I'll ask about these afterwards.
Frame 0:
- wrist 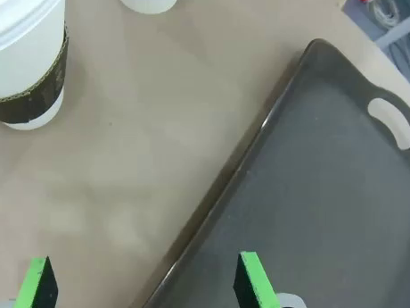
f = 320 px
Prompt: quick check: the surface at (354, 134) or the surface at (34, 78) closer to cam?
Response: The surface at (34, 78).

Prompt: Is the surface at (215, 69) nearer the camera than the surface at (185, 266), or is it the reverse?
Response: The surface at (185, 266).

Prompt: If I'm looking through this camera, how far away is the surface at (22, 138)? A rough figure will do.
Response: 223 millimeters.

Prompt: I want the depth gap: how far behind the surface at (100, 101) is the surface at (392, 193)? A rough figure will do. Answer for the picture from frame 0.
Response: 93 millimeters.

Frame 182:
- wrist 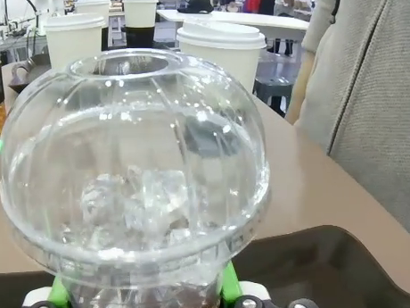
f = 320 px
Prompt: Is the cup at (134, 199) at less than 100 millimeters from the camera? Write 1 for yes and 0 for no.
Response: 1

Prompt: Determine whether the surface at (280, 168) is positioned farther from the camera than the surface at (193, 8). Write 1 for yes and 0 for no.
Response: 0

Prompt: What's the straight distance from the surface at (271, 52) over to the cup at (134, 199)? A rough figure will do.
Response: 5645 millimeters.

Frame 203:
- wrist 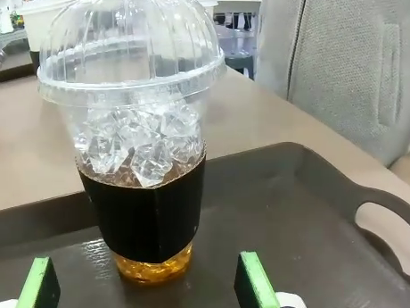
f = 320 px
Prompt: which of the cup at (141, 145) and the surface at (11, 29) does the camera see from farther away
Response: The surface at (11, 29).

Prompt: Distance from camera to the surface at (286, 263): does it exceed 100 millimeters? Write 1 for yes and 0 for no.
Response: 1

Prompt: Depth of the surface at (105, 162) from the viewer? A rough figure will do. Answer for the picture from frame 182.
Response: 86 millimeters.

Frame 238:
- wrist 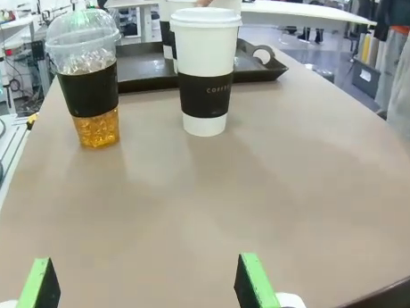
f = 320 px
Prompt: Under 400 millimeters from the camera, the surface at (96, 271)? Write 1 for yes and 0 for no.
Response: 1

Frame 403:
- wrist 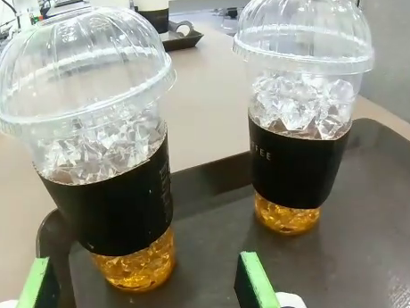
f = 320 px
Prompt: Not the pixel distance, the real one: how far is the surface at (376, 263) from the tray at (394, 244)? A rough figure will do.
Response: 32 millimeters.

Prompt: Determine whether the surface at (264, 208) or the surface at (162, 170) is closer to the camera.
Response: The surface at (162, 170).

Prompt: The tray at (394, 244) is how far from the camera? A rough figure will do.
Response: 241 millimeters.

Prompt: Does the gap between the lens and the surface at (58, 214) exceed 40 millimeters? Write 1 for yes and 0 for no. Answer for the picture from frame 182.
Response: 1

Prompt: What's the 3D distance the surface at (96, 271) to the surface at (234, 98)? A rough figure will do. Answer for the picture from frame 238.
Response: 400 millimeters.

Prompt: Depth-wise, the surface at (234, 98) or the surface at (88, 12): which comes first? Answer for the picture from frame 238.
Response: The surface at (88, 12).

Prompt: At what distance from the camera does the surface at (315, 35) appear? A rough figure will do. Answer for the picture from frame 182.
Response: 537 millimeters.

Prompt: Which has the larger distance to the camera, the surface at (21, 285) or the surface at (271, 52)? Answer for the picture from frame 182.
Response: The surface at (271, 52).

